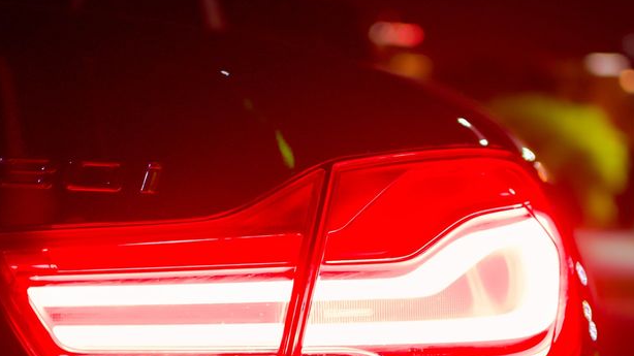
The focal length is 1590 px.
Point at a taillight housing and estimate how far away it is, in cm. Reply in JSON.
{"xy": [308, 287], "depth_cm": 118.4}
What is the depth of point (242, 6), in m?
1.701
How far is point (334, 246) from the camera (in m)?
1.188
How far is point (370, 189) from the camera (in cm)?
119.3
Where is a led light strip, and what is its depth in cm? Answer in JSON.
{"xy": [325, 293], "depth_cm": 118.6}
